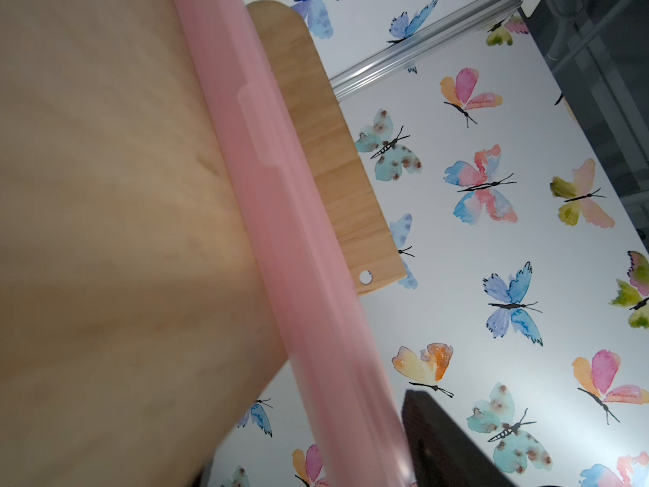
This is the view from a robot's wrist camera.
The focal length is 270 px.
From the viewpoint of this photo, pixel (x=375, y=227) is 0.160 meters away.
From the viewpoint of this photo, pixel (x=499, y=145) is 0.576 meters away.
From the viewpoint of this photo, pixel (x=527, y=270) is 0.548 meters away.
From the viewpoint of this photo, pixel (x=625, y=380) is 0.507 meters away.
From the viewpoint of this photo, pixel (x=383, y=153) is 0.602 meters away.
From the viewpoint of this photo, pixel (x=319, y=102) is 0.166 meters away.
